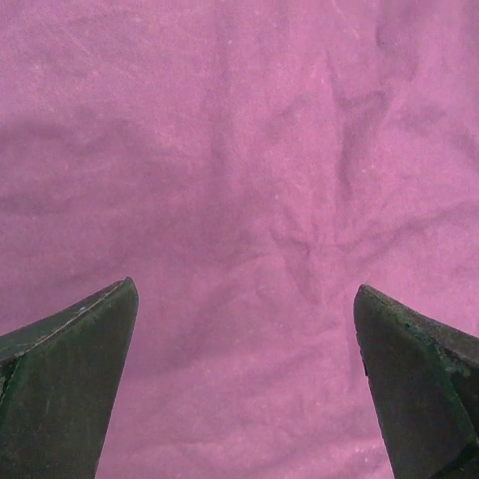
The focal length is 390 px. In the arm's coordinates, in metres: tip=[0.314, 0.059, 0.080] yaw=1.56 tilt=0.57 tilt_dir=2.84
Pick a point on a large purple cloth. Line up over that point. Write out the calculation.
Large purple cloth: pixel (264, 157)
Going straight down, the gripper lands at: (223, 239)
Gap right in the image ≈ 0.022 m
Gap up in the image ≈ 0.042 m
Image right, in the arm's axes = (cos(yaw), sin(yaw)) = (cos(1.56), sin(1.56)) = (0.011, 1.000)
Image up, in the arm's axes = (-sin(yaw), cos(yaw)) = (-1.000, 0.011)
Move = gap right × image right + gap up × image up = 0.022 × (0.011, 1.000) + 0.042 × (-1.000, 0.011) = (-0.042, 0.022) m
Goal = tip + move = (0.314, 0.059) + (-0.042, 0.022) = (0.272, 0.081) m
Distance to move = √((-0.042)² + 0.022²) = 0.047 m
Lined up to begin with (within 0.02 m)? 0.047 ≥ 0.02, so no
